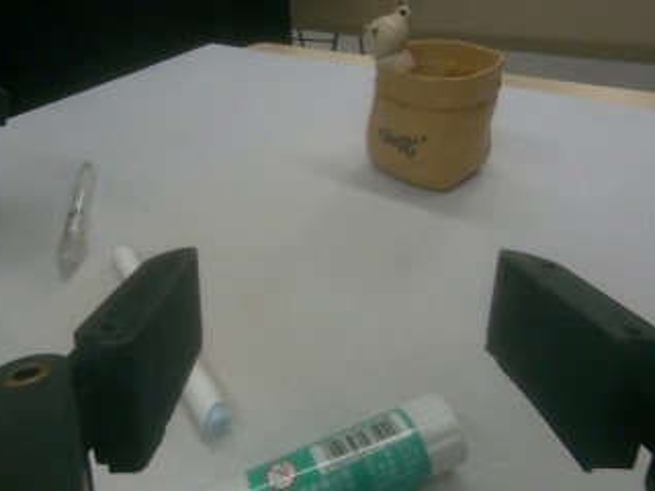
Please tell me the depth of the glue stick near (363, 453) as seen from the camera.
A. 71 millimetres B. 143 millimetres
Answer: B
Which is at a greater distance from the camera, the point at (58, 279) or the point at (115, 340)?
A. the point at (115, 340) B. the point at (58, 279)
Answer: B
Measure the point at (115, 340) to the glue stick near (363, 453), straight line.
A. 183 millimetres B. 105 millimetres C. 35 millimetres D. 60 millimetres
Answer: B
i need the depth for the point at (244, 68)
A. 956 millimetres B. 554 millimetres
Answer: B
